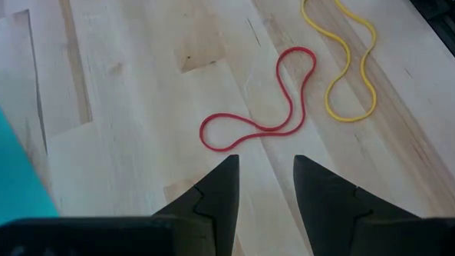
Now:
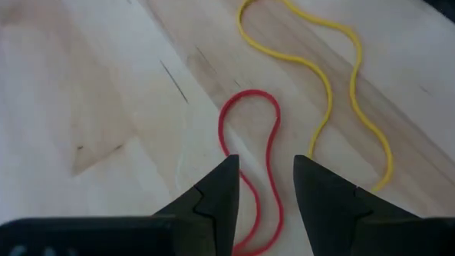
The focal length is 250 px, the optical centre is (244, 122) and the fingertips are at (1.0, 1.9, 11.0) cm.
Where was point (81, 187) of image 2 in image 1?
[186, 83]
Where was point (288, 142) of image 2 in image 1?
[316, 82]
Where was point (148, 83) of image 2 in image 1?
[237, 29]
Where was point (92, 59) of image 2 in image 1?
[203, 7]
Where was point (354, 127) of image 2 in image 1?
[357, 82]
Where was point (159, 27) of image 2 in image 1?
out of view
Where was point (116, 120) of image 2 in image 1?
[213, 46]
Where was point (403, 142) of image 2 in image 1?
[384, 96]
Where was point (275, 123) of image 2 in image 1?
[311, 70]
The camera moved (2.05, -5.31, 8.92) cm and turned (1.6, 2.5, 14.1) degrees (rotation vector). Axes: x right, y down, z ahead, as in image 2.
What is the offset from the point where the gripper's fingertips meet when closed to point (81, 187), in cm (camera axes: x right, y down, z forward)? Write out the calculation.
In image 1: (186, 83)
Lens distortion: small
Without the rotation = (186, 83) rotated by (-1.6, -2.5, -14.1) degrees = (168, 106)
Disparity in x = 168 − 81 = 87 px
Pixels from centre = 168 − 244 = -76 px
Depth = (focal length × move right − pixels from centre × move ahead) / disparity = (250 × 2.05 − (-76) × 8.92) / 87 = (512.5 − (-677.92)) / 87 = 1190.42 / 87 = 13.7 cm
Right of the camera ≈ -9.1 cm
Down from the camera ≈ 3.6 cm
Offset = (right, down, depth) − fingertips = (-9.1, 3.6, 13.7) − (1.0, 1.9, 11.0) = (-10.1, 1.7, 2.7) cm
If I closed now, would that point be between the fingertips? no
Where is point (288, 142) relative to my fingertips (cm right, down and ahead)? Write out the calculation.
In image 1: (316, 82)
Lens distortion: small
Without the rotation = (316, 82) rotated by (-1.6, -2.5, -14.1) degrees = (293, 75)
Disparity in y = 75 − 142 = -67 px
Pixels from centre = 75 − 122 = -47 px
Depth = (focal length × move down − pixels from centre × move ahead) / disparity = (250 × (-5.31) − (-47) × 8.92) / (-67) = (-1327.5 − (-419.24)) / (-67) = -908.26 / (-67) = 13.6 cm
Right of the camera = (x − centre x) × depth / focal length = (288 − 244) × 13.6 / 250 = 2.4 cm
Down from the camera = (y − centre y) × depth / focal length = (142 − 122) × 13.6 / 250 = 1.1 cm
Offset = (right, down, depth) − fingertips = (2.4, 1.1, 13.6) − (1.0, 1.9, 11.0) = (1.4, -0.8, 2.6) cm
If I closed now, would that point be between the fingertips? no
